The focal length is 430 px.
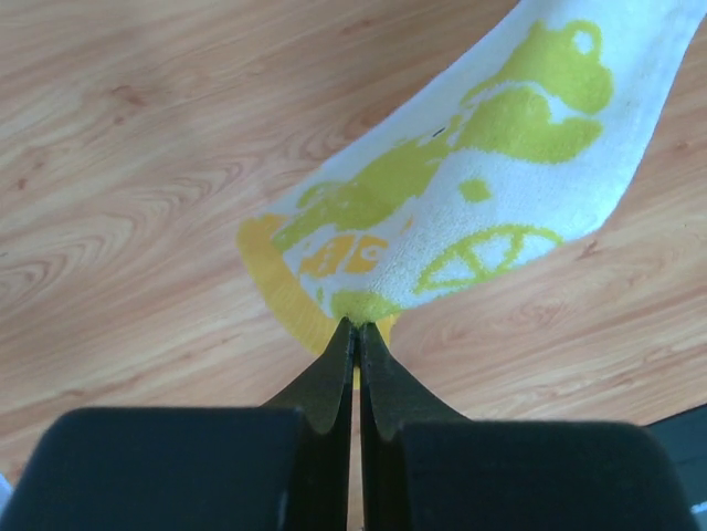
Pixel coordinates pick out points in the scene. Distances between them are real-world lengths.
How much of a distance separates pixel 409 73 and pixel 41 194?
0.308m

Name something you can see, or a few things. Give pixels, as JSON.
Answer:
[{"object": "towel", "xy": [464, 210]}]

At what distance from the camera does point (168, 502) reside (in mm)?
29

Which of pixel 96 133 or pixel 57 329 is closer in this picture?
pixel 96 133

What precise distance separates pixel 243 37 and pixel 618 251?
0.357 m

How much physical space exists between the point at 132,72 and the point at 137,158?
0.063m

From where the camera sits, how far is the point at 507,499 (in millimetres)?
29

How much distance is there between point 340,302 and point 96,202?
0.298 metres

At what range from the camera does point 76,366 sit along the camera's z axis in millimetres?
387

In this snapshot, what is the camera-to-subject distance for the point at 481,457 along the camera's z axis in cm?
3.1

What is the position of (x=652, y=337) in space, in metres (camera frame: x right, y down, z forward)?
(0.277, 0.066, 0.405)

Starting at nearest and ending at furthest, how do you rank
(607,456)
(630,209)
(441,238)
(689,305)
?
(607,456) → (441,238) → (630,209) → (689,305)

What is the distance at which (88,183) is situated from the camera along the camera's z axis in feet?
1.123

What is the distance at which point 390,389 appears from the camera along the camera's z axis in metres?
0.086

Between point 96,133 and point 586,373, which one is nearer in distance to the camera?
point 96,133

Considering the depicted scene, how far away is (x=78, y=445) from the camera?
32mm

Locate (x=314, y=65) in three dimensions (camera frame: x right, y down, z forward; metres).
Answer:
(-0.035, -0.154, 0.326)

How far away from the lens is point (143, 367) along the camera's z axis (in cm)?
39.0
